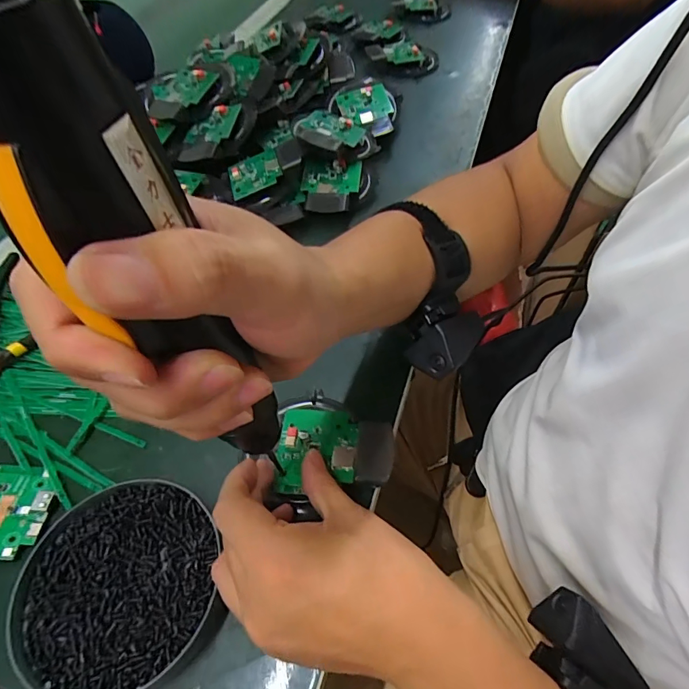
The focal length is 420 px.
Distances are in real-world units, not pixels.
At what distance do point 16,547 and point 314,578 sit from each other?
213 millimetres

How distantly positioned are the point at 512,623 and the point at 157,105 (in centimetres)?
62.5

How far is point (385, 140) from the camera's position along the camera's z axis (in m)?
0.50

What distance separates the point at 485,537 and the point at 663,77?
1.205 feet

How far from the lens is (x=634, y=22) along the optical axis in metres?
0.77

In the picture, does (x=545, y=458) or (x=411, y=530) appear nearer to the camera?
(x=545, y=458)

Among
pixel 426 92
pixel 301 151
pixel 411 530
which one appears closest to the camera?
pixel 301 151

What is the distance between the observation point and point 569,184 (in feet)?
0.92

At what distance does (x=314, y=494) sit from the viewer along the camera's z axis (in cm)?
24.3

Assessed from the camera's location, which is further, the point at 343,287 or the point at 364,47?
the point at 364,47

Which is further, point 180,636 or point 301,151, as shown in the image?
point 301,151

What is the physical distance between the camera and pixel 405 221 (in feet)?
0.82

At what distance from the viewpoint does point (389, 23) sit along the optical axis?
69.1 centimetres

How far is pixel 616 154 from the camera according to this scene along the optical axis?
0.25m

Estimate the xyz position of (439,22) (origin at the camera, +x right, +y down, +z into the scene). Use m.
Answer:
(0.162, -0.534, 0.727)

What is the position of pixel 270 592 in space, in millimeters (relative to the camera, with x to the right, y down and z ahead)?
(-32, 109, 182)

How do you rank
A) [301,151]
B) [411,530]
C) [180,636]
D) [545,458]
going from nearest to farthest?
1. [180,636]
2. [545,458]
3. [301,151]
4. [411,530]

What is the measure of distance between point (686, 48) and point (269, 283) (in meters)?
0.25

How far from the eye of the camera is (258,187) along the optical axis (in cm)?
43.2

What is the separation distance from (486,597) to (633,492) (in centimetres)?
21.8

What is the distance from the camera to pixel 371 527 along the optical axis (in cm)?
21.4

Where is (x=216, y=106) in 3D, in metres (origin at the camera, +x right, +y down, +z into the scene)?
(-0.133, -0.250, 0.476)

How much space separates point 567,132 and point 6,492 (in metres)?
0.45
